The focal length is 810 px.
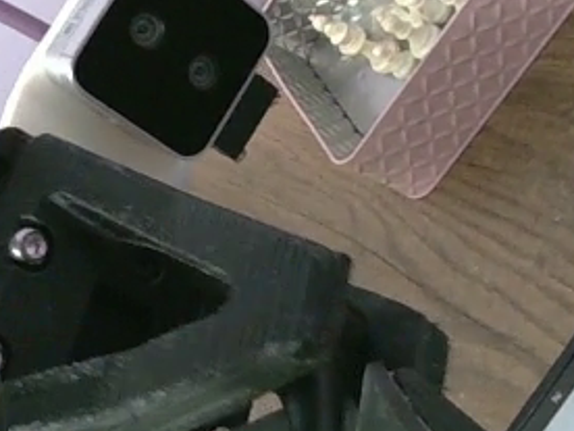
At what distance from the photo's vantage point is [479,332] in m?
0.37

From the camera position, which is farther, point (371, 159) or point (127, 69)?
point (371, 159)

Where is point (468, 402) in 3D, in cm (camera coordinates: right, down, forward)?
(7.4, 7.7, 36.3)

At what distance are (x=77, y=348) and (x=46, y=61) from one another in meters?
0.07

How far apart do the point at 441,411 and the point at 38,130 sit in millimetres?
133

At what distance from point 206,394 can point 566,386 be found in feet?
0.74

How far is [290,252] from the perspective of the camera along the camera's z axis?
4.49 inches

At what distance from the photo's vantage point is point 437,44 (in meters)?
0.37

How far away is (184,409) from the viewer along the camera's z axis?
0.12 metres

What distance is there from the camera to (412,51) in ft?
1.45

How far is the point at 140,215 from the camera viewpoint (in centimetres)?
13.5

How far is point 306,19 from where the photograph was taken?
52.0 cm

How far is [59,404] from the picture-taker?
12.3cm

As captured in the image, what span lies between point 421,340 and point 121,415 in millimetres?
45

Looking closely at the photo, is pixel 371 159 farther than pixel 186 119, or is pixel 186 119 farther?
pixel 371 159

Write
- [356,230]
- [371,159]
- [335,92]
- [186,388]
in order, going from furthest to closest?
[335,92], [356,230], [371,159], [186,388]

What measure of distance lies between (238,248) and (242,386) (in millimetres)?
19

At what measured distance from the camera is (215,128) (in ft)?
0.67

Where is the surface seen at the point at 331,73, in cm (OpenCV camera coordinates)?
(2.8, -9.0, 51.5)

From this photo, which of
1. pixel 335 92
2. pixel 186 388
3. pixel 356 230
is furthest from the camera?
pixel 335 92

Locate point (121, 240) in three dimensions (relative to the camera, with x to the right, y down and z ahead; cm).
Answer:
(-3.1, 0.5, 15.0)

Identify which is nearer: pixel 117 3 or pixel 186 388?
pixel 186 388

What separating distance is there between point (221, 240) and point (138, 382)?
0.02 metres
